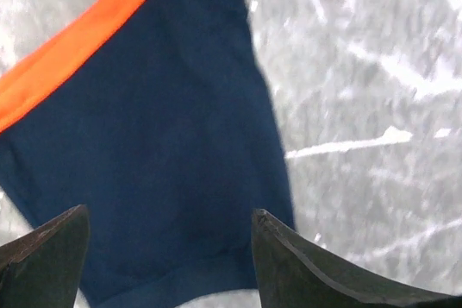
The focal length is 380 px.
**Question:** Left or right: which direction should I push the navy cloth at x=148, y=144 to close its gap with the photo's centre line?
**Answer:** Right

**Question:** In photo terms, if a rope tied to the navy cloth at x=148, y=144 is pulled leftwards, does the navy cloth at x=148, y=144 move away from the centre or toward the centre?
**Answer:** Away from the centre

